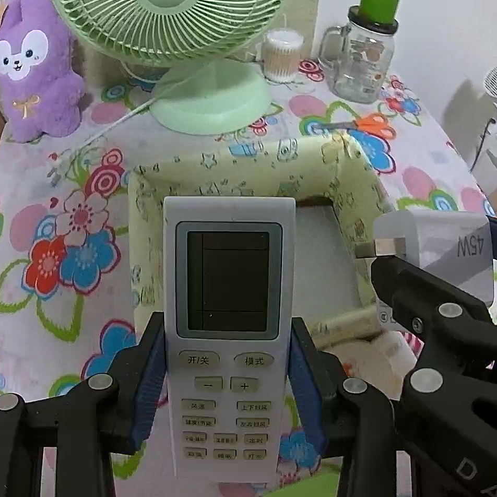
Input: If depth is the z coordinate along the optical axis, pointing away from the lens, is the depth of the white remote control higher than that of the purple plush?
Output: no
Input: With y measured downward from the top of the image, whose center has the lower y number, the purple plush or the white remote control?
Output: the purple plush
Input: Consider two statements: the white remote control is to the right of the purple plush, and the white remote control is to the left of the purple plush. Which statement holds, the first claim or the second claim?
Output: the first claim
Input: To line the white remote control up horizontally with the purple plush in the image, which way should it slide, right or left?
Output: left
